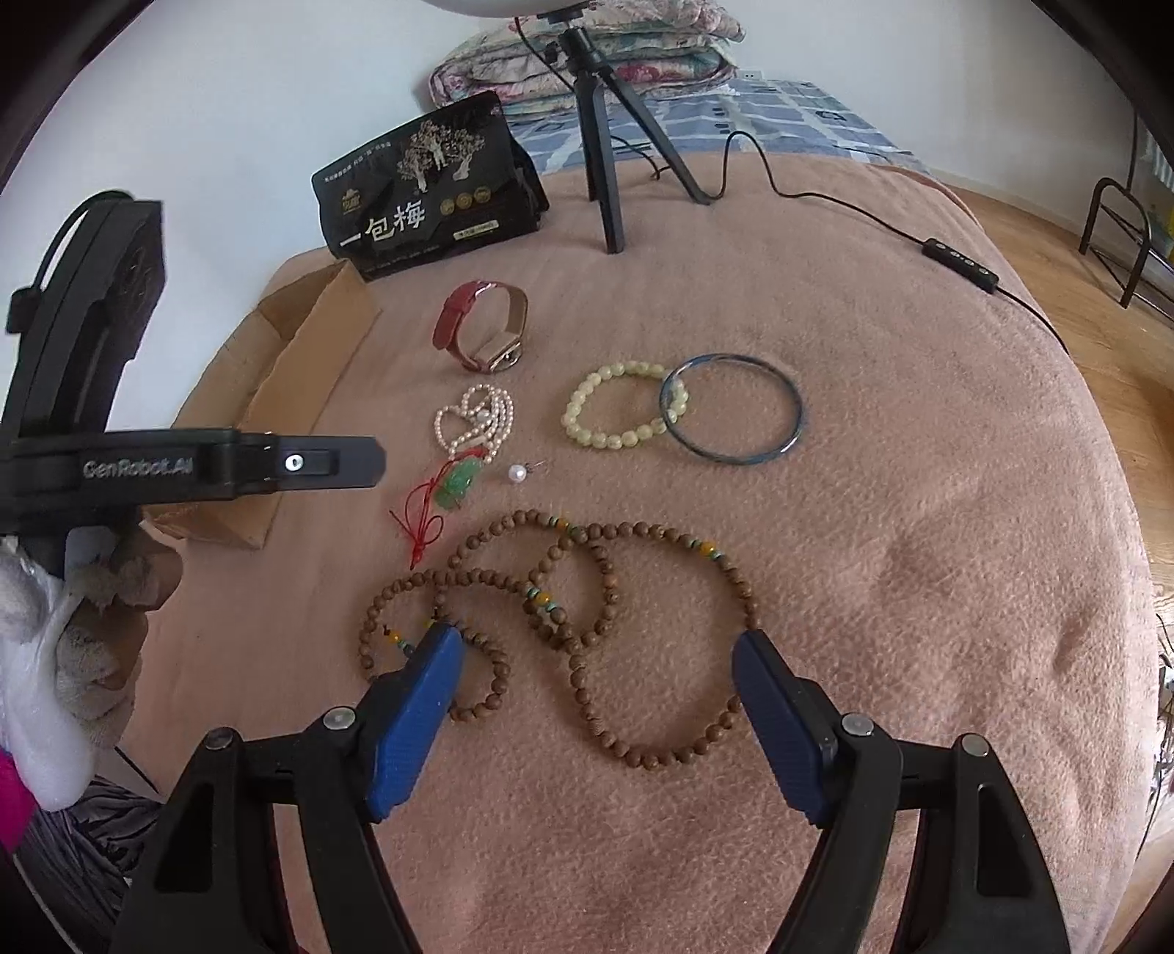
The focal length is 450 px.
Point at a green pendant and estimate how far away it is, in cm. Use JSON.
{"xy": [450, 492], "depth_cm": 22.3}
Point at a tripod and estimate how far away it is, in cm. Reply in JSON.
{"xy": [596, 147], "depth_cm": 27.3}
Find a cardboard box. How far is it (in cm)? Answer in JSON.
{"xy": [275, 376], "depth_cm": 24.6}
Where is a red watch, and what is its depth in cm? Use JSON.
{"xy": [499, 352], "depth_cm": 26.9}
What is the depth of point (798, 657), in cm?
15.0
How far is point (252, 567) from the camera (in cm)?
24.6
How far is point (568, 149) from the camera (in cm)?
56.3
